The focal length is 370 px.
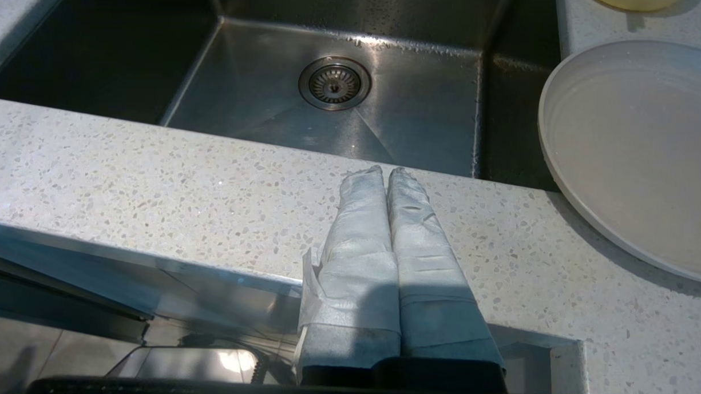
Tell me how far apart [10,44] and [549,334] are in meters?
0.491

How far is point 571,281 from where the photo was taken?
224 mm

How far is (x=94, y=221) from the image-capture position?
240mm

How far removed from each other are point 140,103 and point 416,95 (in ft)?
1.329

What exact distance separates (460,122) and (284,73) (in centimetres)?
29.7

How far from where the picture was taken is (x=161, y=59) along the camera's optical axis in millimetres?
546

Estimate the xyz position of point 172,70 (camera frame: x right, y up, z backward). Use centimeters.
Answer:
(-27.6, 19.7, -57.0)

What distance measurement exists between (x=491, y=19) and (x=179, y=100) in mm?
510

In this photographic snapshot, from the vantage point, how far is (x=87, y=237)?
235mm

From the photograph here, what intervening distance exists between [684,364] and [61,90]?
0.554 meters

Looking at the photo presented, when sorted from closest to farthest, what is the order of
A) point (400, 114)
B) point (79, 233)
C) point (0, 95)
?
point (79, 233)
point (0, 95)
point (400, 114)

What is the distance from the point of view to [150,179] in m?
0.255

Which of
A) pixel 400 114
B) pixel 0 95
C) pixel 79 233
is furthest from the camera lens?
pixel 400 114

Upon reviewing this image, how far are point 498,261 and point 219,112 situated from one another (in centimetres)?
48.8

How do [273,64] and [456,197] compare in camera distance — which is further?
[273,64]

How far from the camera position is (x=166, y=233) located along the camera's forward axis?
0.785ft

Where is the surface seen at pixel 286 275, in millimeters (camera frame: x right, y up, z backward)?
(-40, -49, -227)

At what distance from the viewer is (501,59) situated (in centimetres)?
53.2

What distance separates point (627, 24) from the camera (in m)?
0.325

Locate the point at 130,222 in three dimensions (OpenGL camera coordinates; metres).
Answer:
(-0.146, -0.017, -0.241)

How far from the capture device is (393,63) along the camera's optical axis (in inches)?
24.82

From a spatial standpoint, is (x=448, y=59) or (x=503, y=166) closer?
(x=503, y=166)

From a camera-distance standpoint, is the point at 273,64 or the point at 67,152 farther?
the point at 273,64
